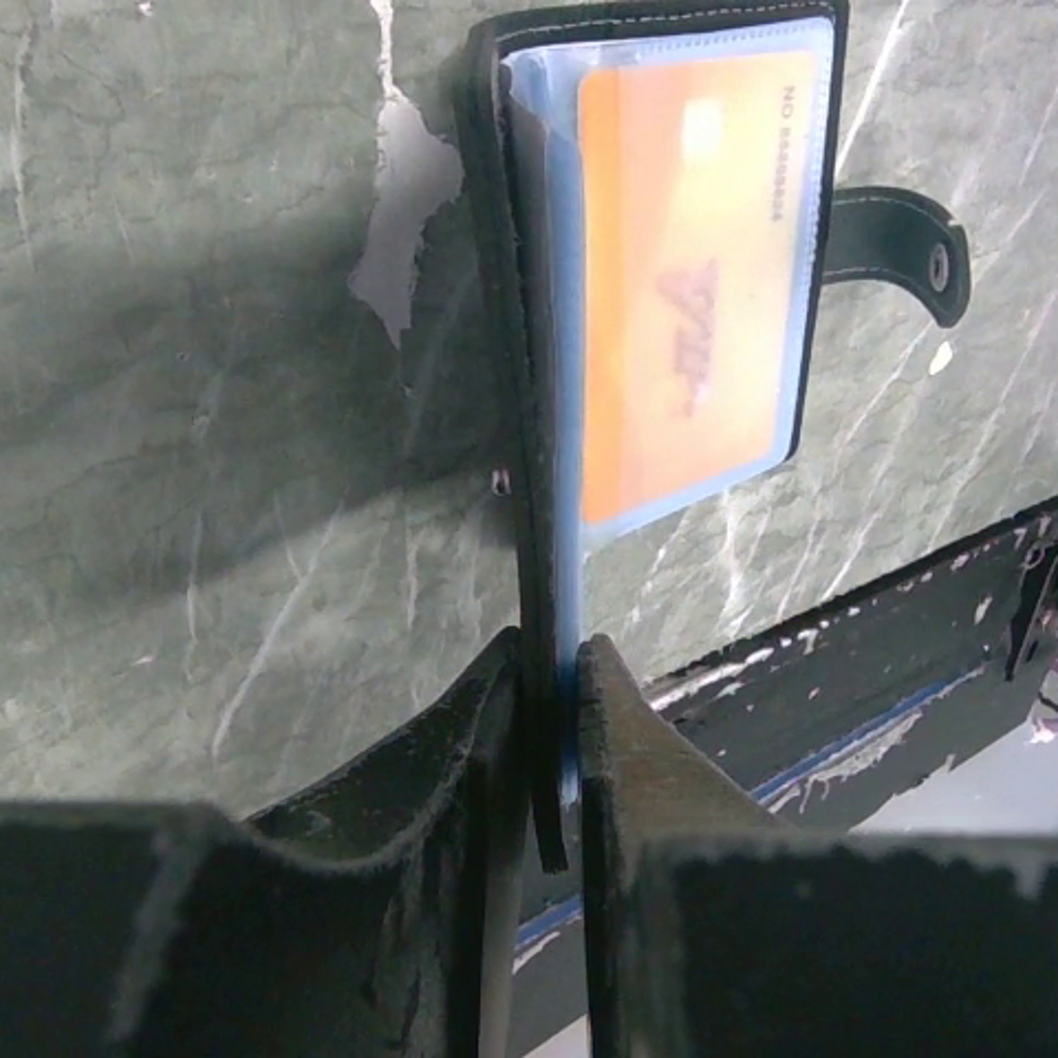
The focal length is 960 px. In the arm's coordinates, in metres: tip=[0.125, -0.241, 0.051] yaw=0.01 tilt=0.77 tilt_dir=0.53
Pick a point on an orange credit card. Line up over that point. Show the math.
Orange credit card: pixel (697, 131)
Spot straight below the gripper: (404, 530)
Gap right in the picture ≈ 0.058 m
Gap up in the picture ≈ 0.067 m
Picture right, in the arm's axes = (cos(yaw), sin(yaw)) = (cos(0.01), sin(0.01)) = (1.000, 0.010)
Picture up, in the arm's axes = (-sin(yaw), cos(yaw)) = (-0.010, 1.000)
Move = gap right * picture right + gap up * picture up = 0.058 * (1.000, 0.010) + 0.067 * (-0.010, 1.000) = (0.057, 0.068) m
Target = tip + move = (0.125, -0.241) + (0.057, 0.068) = (0.182, -0.173) m
Distance to move = sqrt(0.057^2 + 0.068^2) = 0.089 m
Lined up before the move (within 0.02 m)? 0.089 >= 0.02, so no
